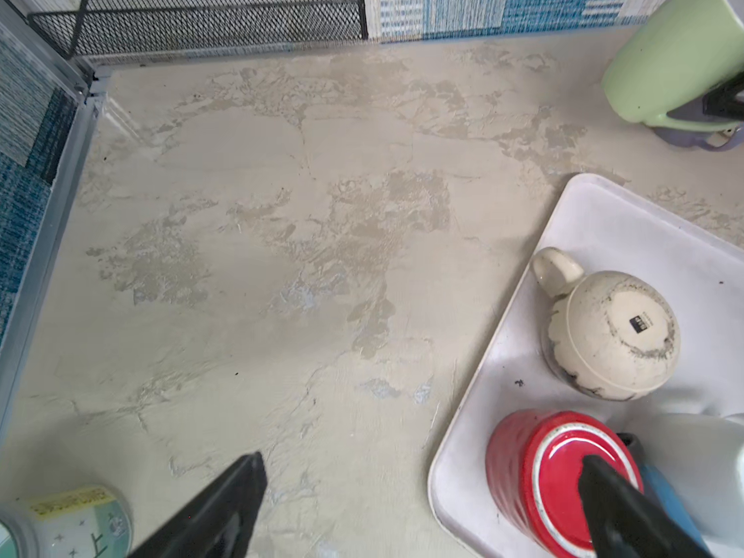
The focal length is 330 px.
### Suppose the camera faces due south. Is the red mug seen at (542, 442) on the east or west side of the light green mug seen at (710, 29)?
east

### If the photo were rotated 180 degrees, would the red mug seen at (542, 442) be to the right or left of the light green mug seen at (710, 29)?
right

### Drag the cream mug seen at (611, 345) horizontally toward the nearest side edge of the frame. Which of its sides is at the front, right or left?
right

